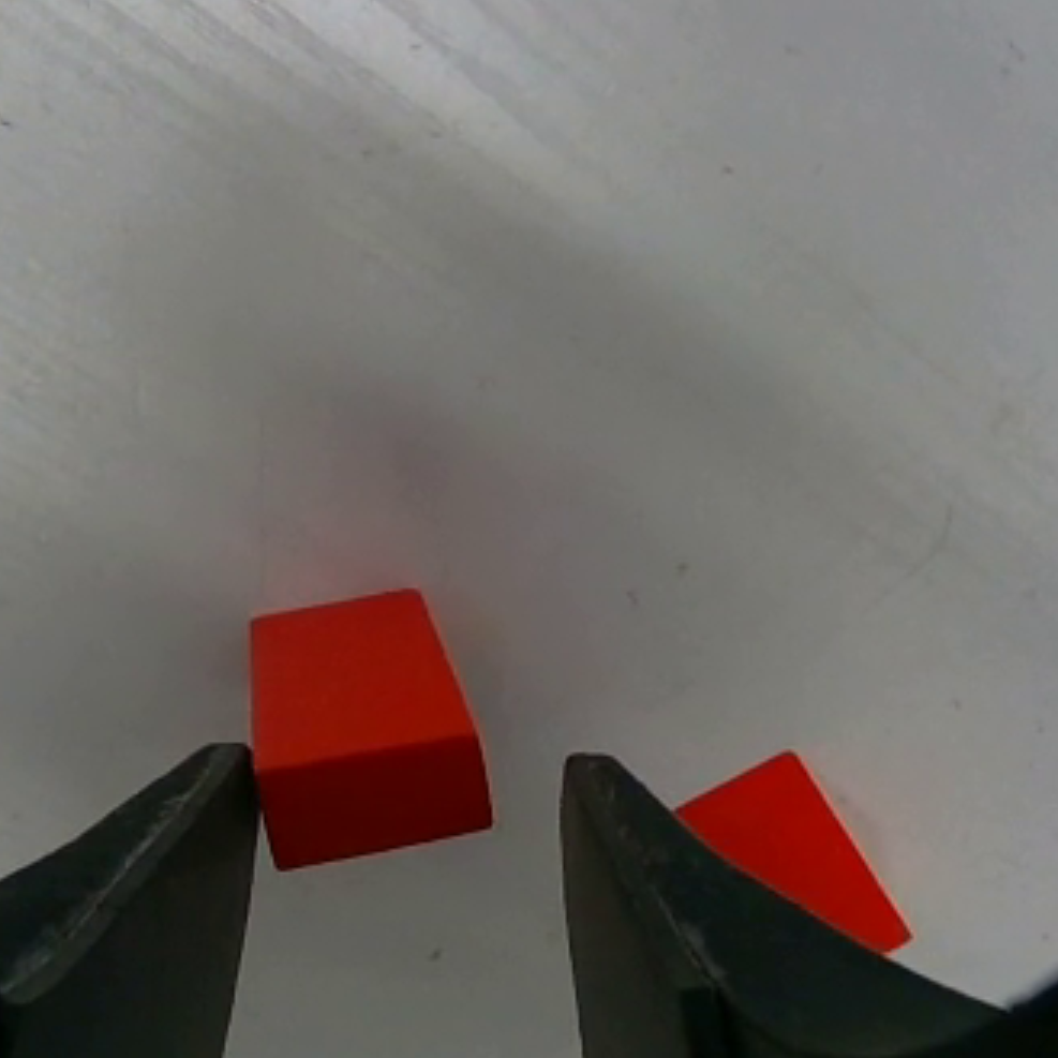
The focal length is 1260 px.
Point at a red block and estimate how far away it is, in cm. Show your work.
Position in the image: (371, 760)
Edges: (256, 745), (465, 707)
Span in the image = √((465 − 256)² + (745 − 707)²) = 212 px
Real span ≈ 2.4 cm
Distance = focal length × real span / span in the image = 1260 × 2.4 / 212 = 14.3 cm
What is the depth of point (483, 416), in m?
0.17
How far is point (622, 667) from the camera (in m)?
0.19
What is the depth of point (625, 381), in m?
0.18
